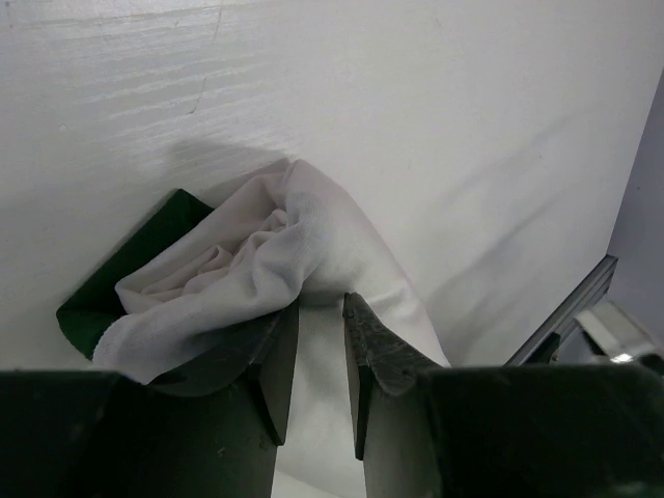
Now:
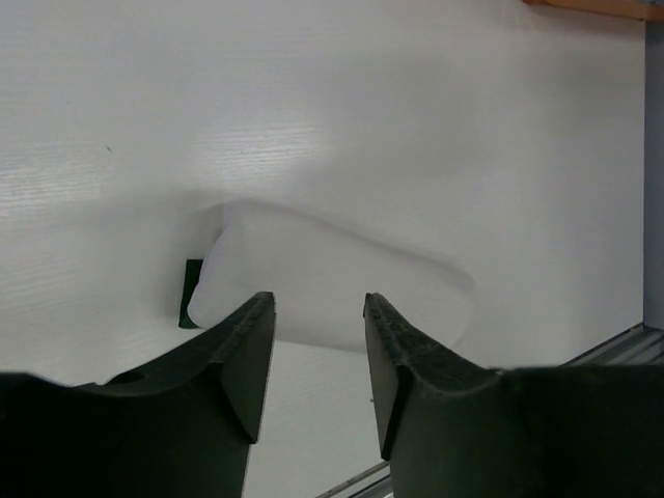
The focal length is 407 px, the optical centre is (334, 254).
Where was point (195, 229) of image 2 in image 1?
out of view
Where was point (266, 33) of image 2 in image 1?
out of view
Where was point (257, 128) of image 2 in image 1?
[16, 139]
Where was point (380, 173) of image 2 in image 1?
[354, 175]
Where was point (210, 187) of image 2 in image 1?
out of view
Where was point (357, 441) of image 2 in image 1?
out of view
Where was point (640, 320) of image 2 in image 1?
[606, 251]
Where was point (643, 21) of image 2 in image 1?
out of view
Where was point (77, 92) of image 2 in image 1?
out of view
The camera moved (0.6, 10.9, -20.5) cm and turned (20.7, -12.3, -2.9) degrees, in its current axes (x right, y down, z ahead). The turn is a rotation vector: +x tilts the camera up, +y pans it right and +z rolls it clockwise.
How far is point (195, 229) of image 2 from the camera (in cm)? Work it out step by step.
Match in image 1: out of view, so can't triangulate
Depth by eye ≈ 31.0 cm
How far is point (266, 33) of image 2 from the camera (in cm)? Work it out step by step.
Match in image 1: out of view, so can't triangulate
Depth by eye ≈ 32.0 cm
